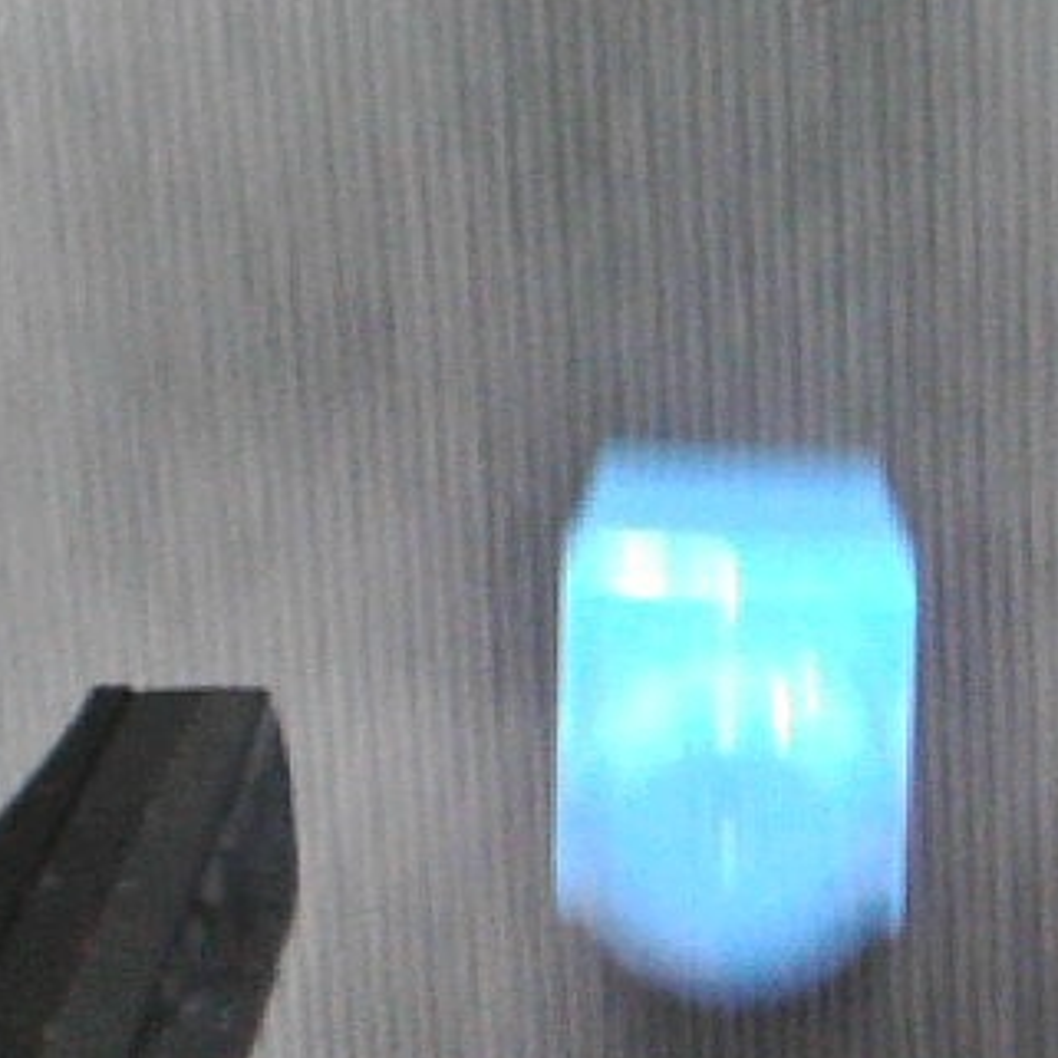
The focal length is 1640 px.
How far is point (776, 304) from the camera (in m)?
0.175
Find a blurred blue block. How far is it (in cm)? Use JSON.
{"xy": [736, 743], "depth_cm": 13.8}
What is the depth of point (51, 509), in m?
0.184
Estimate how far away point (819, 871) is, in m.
0.140
